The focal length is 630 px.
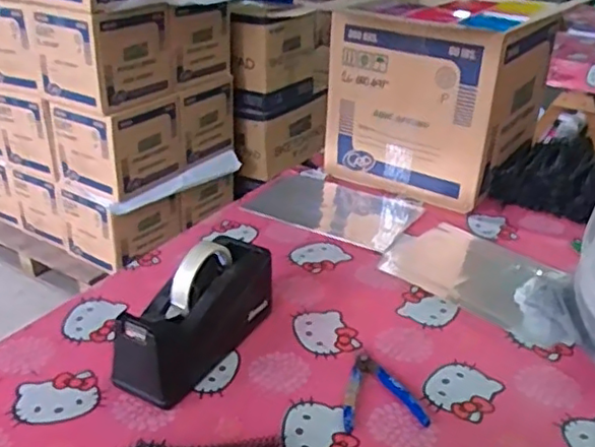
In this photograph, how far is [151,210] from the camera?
240.8 centimetres

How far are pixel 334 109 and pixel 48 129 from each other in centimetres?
152.6

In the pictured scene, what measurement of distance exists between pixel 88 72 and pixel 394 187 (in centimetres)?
127.7

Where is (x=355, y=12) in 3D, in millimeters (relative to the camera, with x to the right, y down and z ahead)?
(96, -345, 1037)

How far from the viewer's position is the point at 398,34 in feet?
3.292

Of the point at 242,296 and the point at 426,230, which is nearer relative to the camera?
the point at 242,296

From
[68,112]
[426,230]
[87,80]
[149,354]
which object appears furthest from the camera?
[68,112]

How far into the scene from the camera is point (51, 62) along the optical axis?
2202mm

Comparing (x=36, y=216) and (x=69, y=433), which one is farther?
(x=36, y=216)

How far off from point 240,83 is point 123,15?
0.669 m

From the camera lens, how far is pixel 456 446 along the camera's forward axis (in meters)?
0.613

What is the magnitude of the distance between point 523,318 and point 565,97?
172.1 centimetres

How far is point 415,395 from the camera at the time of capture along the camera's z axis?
0.666m

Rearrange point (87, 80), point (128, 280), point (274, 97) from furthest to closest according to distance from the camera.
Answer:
point (274, 97) → point (87, 80) → point (128, 280)

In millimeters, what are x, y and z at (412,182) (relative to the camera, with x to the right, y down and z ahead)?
(200, -71, 1098)

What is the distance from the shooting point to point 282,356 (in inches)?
28.50

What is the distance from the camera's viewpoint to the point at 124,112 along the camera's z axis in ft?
6.984

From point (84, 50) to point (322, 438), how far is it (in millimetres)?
1724

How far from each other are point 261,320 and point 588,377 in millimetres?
375

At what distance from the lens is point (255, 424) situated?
630 mm

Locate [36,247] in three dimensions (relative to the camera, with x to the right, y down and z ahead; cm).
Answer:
(-105.1, 9.6, 254.8)

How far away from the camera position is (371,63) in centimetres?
106.4

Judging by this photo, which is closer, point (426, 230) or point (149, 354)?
point (149, 354)
